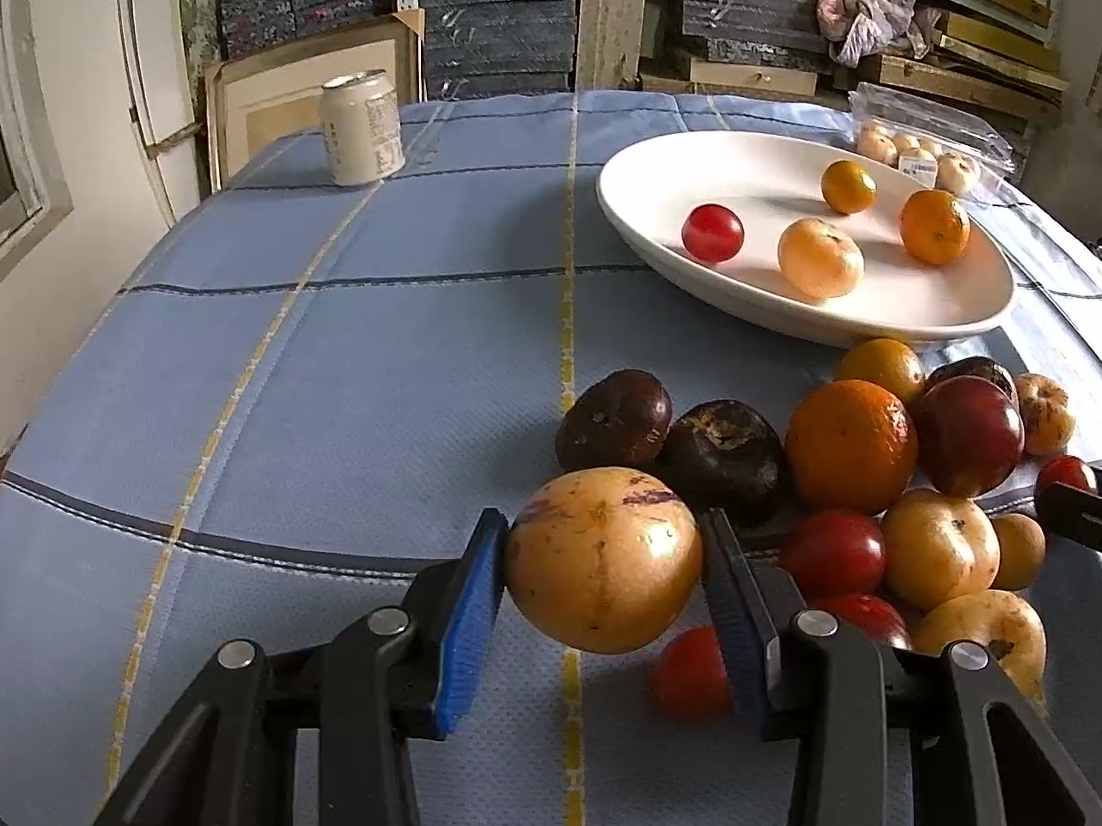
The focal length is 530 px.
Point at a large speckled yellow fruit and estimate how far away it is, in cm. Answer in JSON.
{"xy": [604, 549], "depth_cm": 10.1}
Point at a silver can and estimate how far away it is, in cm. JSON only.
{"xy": [361, 123], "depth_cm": 33.8}
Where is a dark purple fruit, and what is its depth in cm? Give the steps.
Location: (618, 421)
Edge pixels: (562, 422), (671, 416)
Span in pixels = sqrt((671 - 562)**2 + (422 - 416)**2) = 109 px
Real span ~ 3.6 cm
Distance = focal length * real span / span in pixels = 530 * 3.6 / 109 = 17.5 cm
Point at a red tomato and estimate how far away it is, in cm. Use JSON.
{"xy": [690, 689], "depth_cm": 11.4}
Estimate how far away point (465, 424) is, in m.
0.200
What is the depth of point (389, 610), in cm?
7.9
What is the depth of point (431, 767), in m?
0.110
